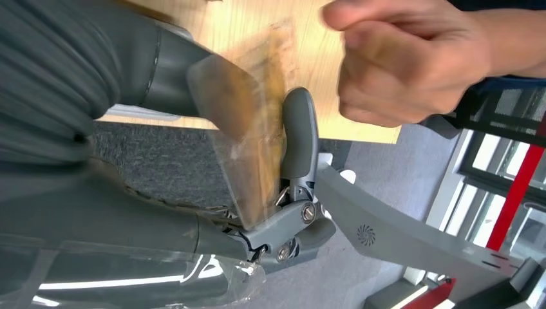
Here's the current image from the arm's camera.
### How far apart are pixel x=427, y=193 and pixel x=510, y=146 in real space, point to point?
2.9 ft

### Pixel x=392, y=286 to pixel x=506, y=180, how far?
4.6 ft

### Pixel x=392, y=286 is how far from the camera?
8.9 ft

